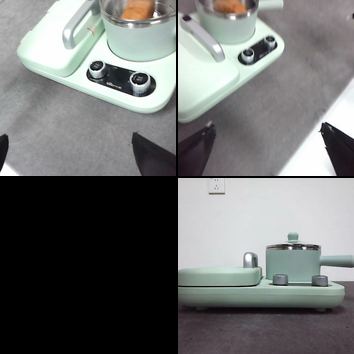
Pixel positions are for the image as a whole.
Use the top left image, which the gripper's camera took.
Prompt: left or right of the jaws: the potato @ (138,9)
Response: Right

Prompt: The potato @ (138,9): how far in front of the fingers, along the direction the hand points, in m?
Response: 0.235 m

